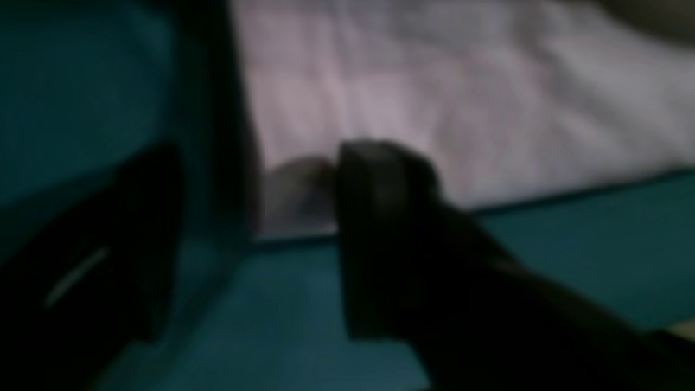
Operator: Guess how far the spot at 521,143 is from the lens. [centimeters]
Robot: 15.8 cm, roughly.
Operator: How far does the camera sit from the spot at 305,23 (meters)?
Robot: Roughly 0.124 m.
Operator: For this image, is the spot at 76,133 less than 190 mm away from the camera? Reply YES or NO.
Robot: YES
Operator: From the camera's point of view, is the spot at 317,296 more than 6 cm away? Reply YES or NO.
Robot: YES
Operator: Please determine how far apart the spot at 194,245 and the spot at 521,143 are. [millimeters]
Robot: Roughly 106 mm.
